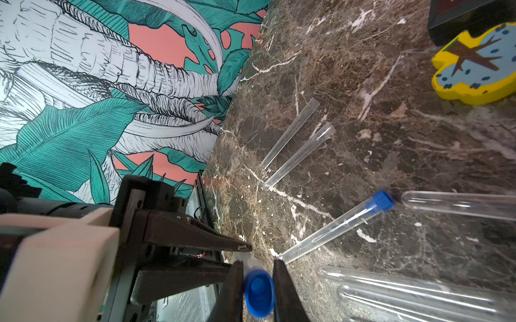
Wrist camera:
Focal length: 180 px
In gripper coordinates, the offset from the fingertips to the test tube at 468,204 is 14.9 centimetres right, 0.9 centimetres up and 4.1 centimetres forward.
To bring the tool in line with the blue stopper at 382,199, nudge it right.
The along-axis distance from the fingertips to the blue stopper at 382,199 works out to 7.0 centimetres.
